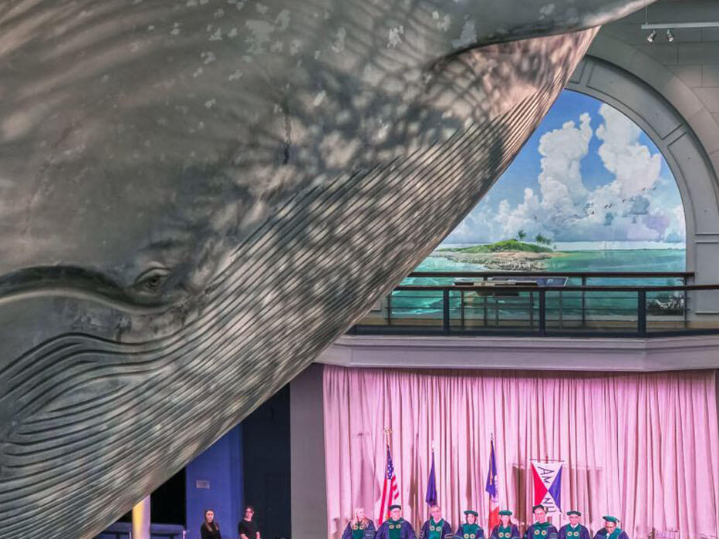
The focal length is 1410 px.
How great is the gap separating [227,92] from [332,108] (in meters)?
0.11

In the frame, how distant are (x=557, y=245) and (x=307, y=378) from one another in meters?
5.41

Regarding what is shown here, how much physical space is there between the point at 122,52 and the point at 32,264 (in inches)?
8.9

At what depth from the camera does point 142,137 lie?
1.19m

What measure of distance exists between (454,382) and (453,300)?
1536 mm

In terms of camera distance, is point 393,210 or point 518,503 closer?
point 393,210

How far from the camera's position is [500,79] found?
150 cm

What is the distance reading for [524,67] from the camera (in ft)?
5.06

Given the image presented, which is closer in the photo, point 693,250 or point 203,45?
point 203,45

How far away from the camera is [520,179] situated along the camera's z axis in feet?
86.8

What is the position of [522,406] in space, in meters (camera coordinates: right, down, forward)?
(2.76, 2.34, 24.07)

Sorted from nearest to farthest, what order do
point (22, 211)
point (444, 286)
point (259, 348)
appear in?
point (22, 211)
point (259, 348)
point (444, 286)

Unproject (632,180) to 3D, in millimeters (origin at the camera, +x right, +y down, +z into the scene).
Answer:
(4854, -1571, 25556)

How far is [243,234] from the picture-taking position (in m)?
1.24

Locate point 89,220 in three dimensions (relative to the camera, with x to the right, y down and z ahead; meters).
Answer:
(-0.22, -0.04, 1.15)

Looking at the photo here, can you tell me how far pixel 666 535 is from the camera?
23747 mm

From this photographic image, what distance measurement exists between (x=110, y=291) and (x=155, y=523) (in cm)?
2645

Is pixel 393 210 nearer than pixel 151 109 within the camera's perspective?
No

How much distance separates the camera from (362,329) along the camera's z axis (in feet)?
77.7

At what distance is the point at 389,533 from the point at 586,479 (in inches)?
136

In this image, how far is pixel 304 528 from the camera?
1001 inches

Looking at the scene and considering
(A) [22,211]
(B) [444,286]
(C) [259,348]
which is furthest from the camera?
(B) [444,286]

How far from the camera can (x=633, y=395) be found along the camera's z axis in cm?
2376
